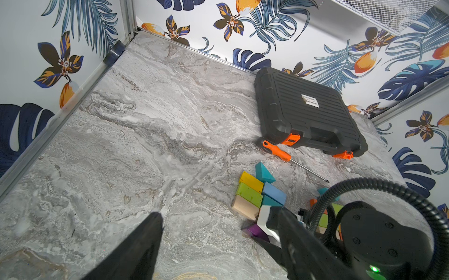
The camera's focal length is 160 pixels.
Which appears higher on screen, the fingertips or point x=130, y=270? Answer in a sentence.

The fingertips are higher in the image.

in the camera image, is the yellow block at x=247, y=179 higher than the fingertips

Yes.

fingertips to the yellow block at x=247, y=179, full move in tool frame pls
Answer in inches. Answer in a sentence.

Using the gripper's own axes, the move from the fingertips to the yellow block at x=247, y=179 is 2.5 inches right, 7.3 inches down and 9.3 inches forward.

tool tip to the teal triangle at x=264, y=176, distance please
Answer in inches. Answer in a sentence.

From the end effector fingertips to the teal triangle at x=264, y=176 it is 12.8 inches.

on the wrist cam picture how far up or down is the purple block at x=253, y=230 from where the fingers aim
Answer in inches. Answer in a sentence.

The up/down move of the end effector in its own frame that lines it up with the purple block at x=253, y=230 is 9.5 inches down.

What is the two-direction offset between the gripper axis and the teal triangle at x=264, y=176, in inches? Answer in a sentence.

To center the teal triangle at x=264, y=176 on the tool axis, the gripper moves 4.3 inches right and 7.3 inches down.

